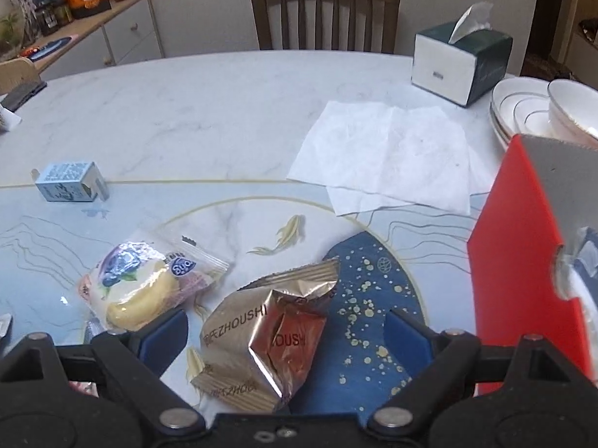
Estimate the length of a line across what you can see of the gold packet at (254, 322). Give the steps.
Physical size ≈ 6.0 cm
Edge pixels: (214, 309), (317, 343)
Size in pixels = sqrt((317 - 214)^2 + (343 - 309)^2) = 108 px
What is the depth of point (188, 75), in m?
0.49
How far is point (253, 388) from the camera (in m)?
0.17
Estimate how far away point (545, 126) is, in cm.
30.9
